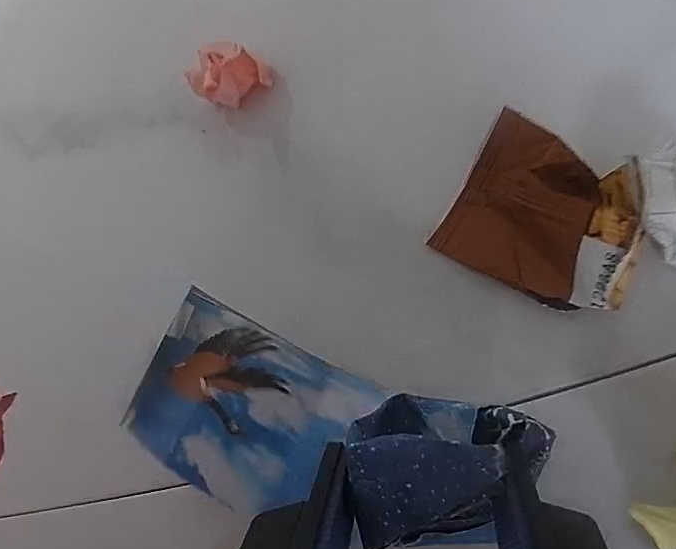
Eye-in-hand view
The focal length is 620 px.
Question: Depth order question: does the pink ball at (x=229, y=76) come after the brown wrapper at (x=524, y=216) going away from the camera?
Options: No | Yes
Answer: Yes

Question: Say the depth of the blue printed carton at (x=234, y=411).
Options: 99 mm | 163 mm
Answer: 163 mm

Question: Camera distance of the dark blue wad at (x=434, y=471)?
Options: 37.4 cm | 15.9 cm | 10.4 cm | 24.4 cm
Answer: 10.4 cm

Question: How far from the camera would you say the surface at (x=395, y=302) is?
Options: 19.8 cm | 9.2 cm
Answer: 19.8 cm

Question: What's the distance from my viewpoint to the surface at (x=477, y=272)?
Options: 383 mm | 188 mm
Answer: 188 mm

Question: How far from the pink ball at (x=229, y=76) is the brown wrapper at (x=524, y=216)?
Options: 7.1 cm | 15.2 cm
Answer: 15.2 cm

